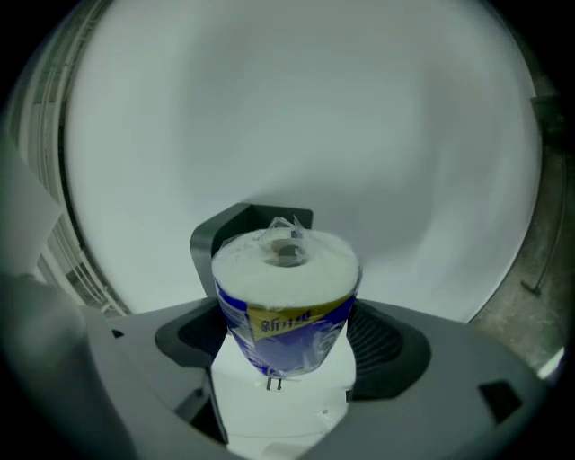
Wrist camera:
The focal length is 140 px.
Q1. Report the point-to-point distance between the surface at <349, 156> and the holder at <235, 229>. Measure in inches. Return JSON.
A1. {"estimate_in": 5.6}

Q2. Is the holder at <235, 229> more than 4 inches from where the picture was taken? Return JSON.
A2. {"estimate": true}

Q3. Determine whether the surface at <349, 156> is positioned farther from the camera than the surface at <243, 181>. Return JSON.
A3. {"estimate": false}

Q4. Camera-to-surface at <222, 160> range, in inches? Return JSON.
A4. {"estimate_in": 5.8}

